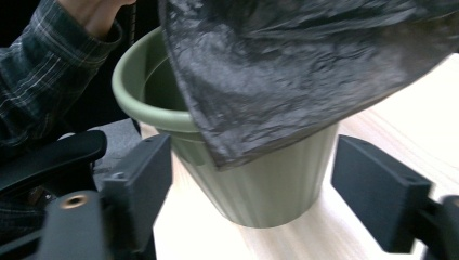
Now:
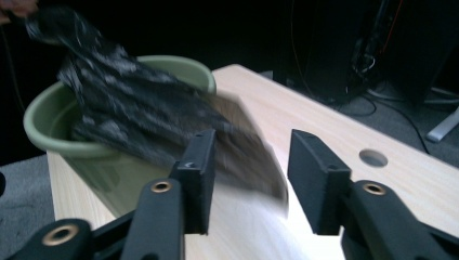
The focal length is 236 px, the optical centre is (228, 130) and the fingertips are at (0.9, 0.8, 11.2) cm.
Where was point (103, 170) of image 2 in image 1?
[202, 145]
